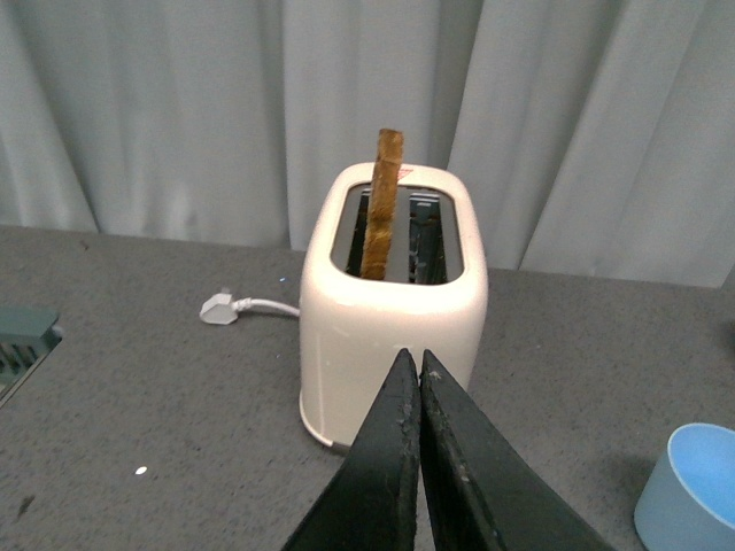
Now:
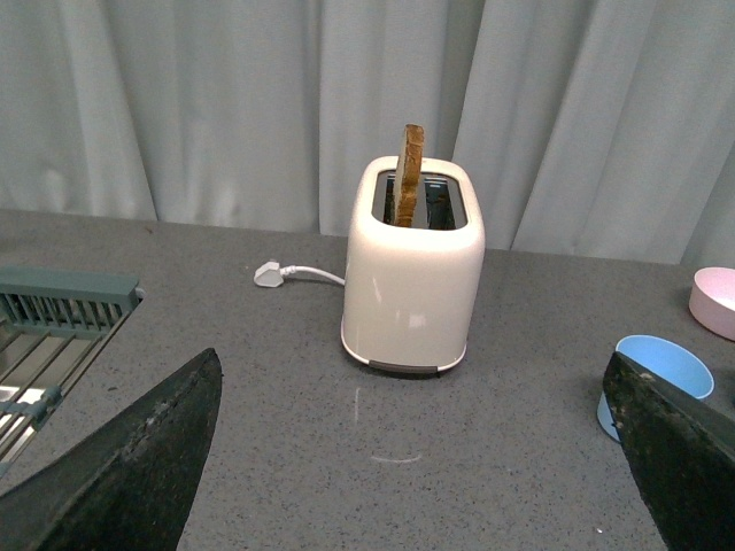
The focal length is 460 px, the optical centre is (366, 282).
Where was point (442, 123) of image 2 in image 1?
[437, 117]
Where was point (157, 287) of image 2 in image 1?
[81, 325]
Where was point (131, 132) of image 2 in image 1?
[54, 127]
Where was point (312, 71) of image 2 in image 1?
[273, 52]
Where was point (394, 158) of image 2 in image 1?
[370, 168]
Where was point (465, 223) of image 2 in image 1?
[460, 270]
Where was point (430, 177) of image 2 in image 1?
[417, 192]
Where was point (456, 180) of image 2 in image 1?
[451, 199]
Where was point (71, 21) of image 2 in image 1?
out of view
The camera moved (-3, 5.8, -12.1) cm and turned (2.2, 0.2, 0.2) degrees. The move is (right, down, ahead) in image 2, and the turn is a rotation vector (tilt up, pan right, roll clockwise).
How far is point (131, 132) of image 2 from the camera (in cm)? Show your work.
In image 1: (54, 127)
Lens distortion: small
With the camera's turn undone = (54, 127) rotated by (-2.2, -0.2, -0.2) degrees = (55, 147)
Shift in x = 55 − 131 = -76 px
Pixels from centre = 55 − 366 = -311 px
Depth = (focal length × move right − pixels from centre × move ahead) / shift = (460 × (-3) − (-311) × (-12.1)) / (-76) = (-1380 − 3763.1) / (-76) = -5143.1 / (-76) = 67.7 cm
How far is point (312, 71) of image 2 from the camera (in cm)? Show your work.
In image 1: (273, 52)
Lens distortion: small
With the camera's turn undone = (273, 52) rotated by (-2.2, -0.2, -0.2) degrees = (272, 74)
Shift in x = 272 − 312 = -40 px
Pixels from centre = 272 − 366 = -94 px
Depth = (focal length × move right − pixels from centre × move ahead) / shift = (460 × (-3) − (-94) × (-12.1)) / (-40) = (-1380 − 1137.4) / (-40) = -2517.4 / (-40) = 62.9 cm
